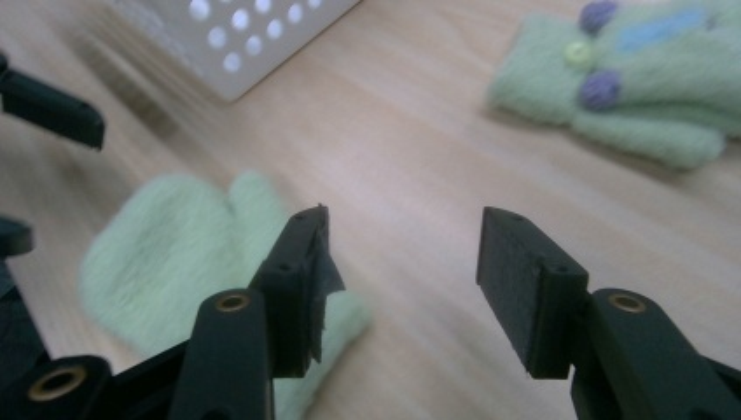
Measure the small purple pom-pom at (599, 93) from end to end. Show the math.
Physical size ≈ 1.5 cm
Opposite edges: (599, 72), (599, 109)
Apparent size = 109 - 72 = 37 px
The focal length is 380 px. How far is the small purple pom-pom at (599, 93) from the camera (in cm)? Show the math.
Depth = focal length × physical size / apparent size = 380 × 1.5 / 37 = 15.4 cm
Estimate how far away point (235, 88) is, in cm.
20.8
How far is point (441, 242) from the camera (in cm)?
15.4
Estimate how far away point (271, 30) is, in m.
0.20
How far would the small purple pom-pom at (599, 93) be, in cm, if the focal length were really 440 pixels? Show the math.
Depth = focal length × physical size / apparent size = 440 × 1.5 / 37 = 17.8 cm
